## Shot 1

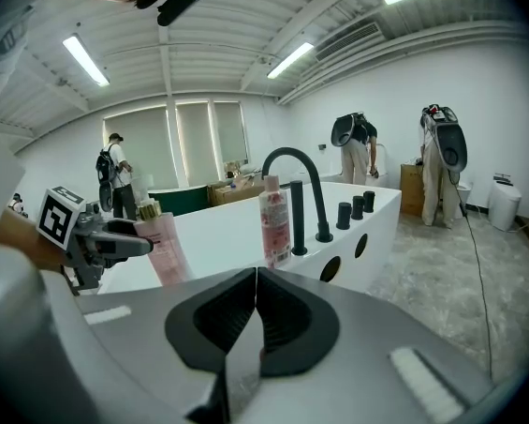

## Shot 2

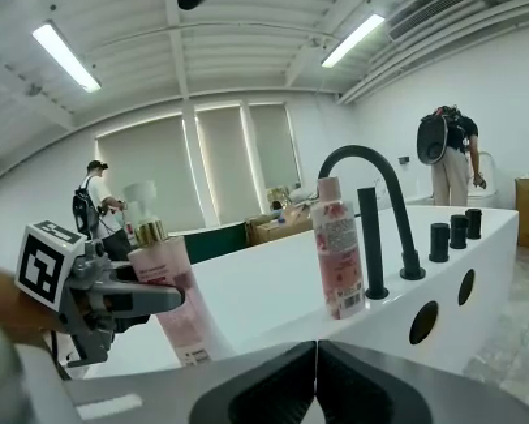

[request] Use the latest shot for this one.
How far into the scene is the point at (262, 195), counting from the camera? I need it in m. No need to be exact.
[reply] 3.3 m
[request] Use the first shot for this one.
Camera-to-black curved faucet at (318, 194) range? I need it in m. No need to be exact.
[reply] 0.4 m
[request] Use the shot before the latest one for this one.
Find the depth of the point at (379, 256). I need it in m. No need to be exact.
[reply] 0.6 m
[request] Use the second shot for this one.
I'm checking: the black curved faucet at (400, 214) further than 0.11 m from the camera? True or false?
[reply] True
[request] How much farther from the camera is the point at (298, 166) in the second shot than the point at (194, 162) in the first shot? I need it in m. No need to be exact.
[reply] 0.6 m
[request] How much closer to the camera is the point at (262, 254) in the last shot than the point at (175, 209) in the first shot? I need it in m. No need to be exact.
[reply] 1.4 m
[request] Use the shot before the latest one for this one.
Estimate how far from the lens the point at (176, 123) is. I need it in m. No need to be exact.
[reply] 2.3 m
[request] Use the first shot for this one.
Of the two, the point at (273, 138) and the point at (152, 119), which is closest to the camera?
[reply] The point at (152, 119)
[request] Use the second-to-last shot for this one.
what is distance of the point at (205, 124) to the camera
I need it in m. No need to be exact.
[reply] 2.6 m
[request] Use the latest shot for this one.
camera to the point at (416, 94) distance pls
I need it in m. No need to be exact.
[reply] 2.2 m
